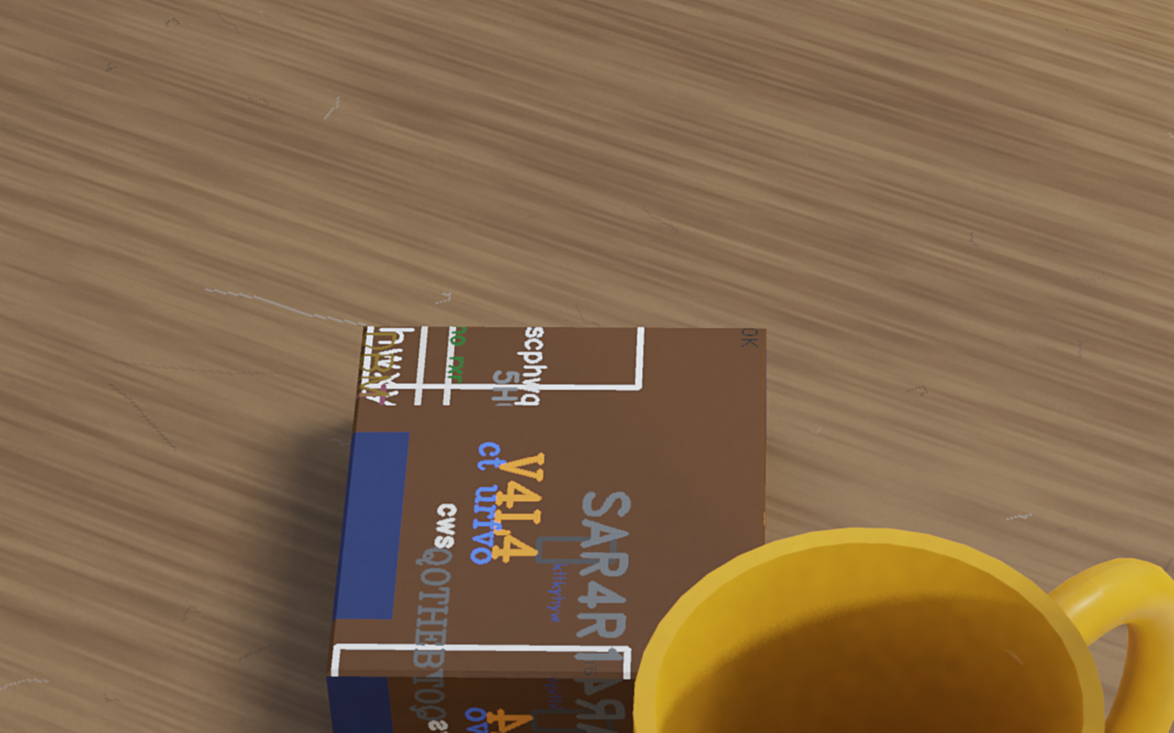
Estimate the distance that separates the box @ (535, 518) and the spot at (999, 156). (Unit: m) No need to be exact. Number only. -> 0.15
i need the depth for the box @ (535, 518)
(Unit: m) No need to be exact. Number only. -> 0.70
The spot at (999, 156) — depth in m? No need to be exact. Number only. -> 0.80
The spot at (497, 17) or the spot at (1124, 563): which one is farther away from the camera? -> spot at (497, 17)
